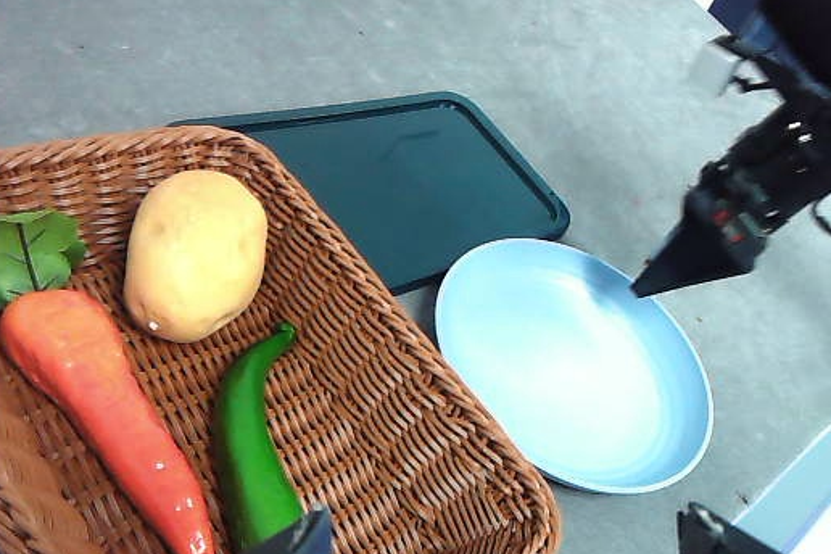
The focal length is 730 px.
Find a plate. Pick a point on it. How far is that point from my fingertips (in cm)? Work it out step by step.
Where the fingertips would meet: at (507, 530), depth ≈ 13.3 cm
Plate: at (625, 453), depth ≈ 46.7 cm
Ahead = object depth − fingertip depth = 46.7 − 13.3 = 33.4 cm
Right of the fingertips ≈ 7.5 cm
Down from the fingertips ≈ 1.8 cm
Distance = √(ahead² + right² + down²) = √(33.4² + 7.5² + 1.8²) = 34.3 cm
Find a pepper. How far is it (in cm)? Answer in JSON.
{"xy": [260, 472], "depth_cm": 31.0}
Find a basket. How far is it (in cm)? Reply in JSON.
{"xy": [416, 463], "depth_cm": 36.3}
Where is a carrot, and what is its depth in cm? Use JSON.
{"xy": [110, 424], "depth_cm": 29.3}
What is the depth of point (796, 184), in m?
0.434
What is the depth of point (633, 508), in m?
0.445
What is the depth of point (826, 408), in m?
0.593
